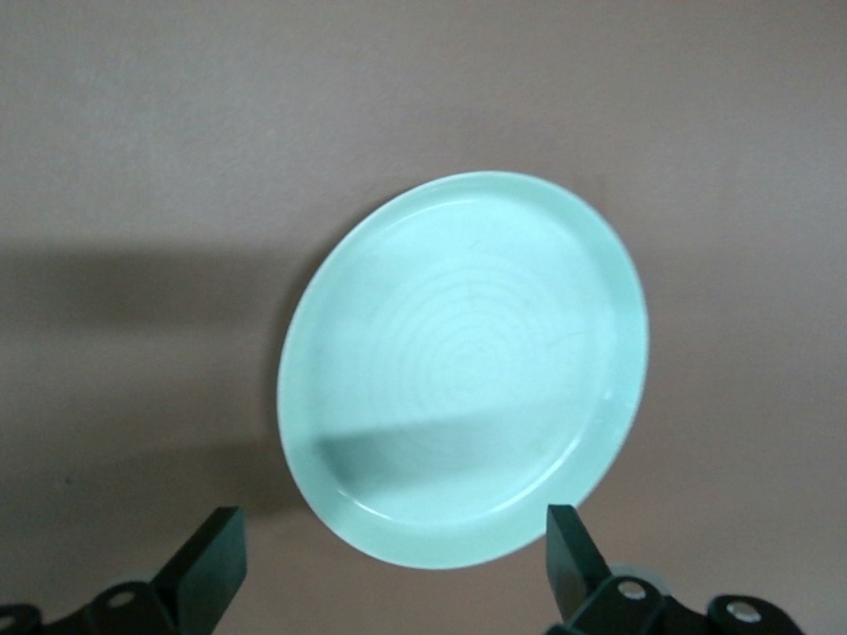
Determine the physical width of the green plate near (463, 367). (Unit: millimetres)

~191 millimetres.

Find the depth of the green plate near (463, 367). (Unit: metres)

~0.246 metres.

